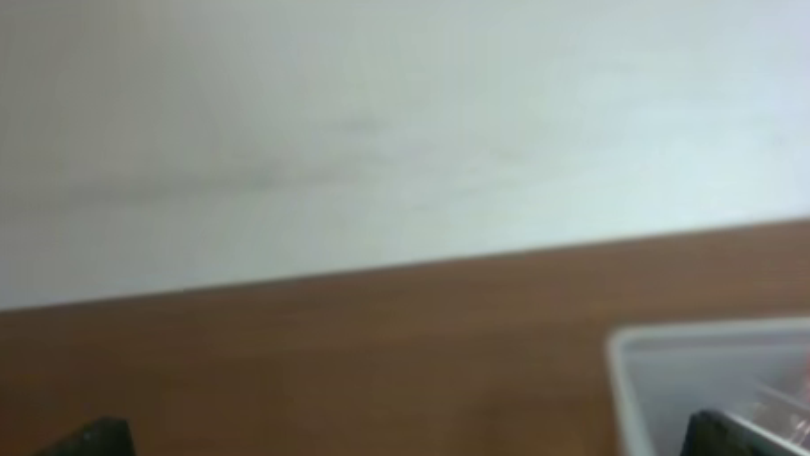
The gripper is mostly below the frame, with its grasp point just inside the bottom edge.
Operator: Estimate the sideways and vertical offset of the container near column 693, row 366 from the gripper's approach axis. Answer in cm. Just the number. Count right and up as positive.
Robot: 16.9, -14.9
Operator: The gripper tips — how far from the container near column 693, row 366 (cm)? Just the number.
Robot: 30.7
